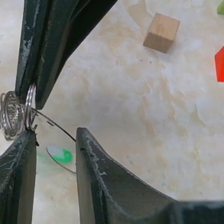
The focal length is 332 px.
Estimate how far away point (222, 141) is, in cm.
36.0
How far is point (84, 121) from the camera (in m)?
0.36
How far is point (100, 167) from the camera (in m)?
0.10
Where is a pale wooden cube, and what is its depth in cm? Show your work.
Position in the image: (162, 31)
Edge pixels: (156, 49), (167, 16)
Apparent size = √((167 - 156)² + (49 - 16)²) = 35 px
Physical size ≈ 4.0 cm
Distance from the camera = focal length × physical size / apparent size = 332 × 4.0 / 35 = 37.9 cm
